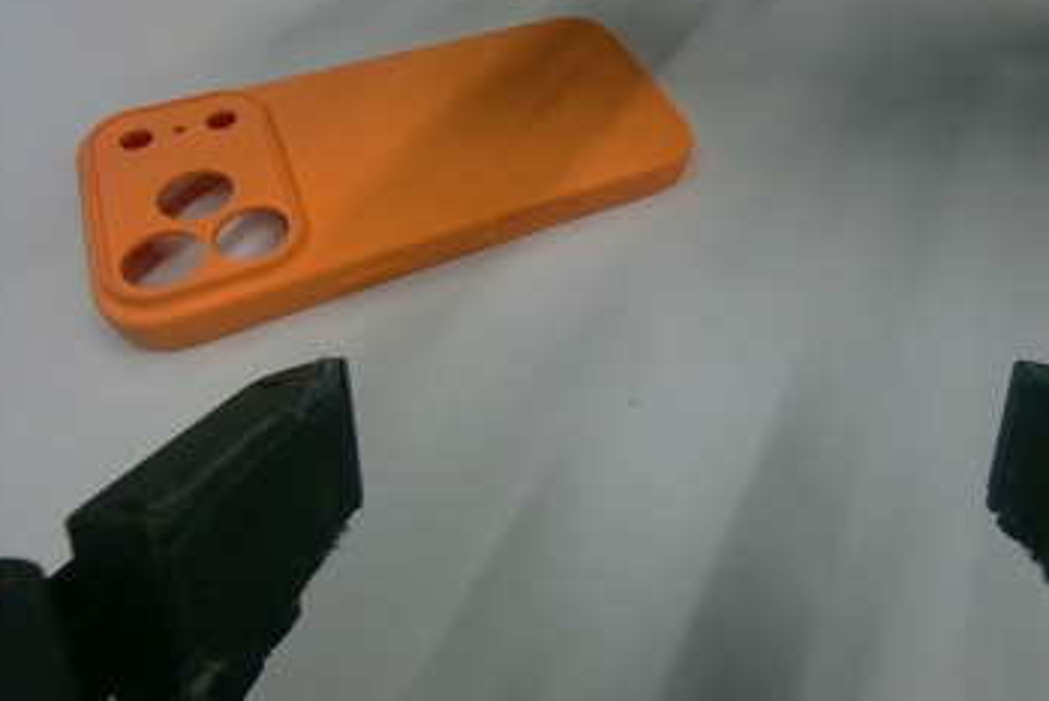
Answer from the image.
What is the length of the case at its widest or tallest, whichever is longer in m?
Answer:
0.152m
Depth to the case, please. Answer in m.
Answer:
0.170m
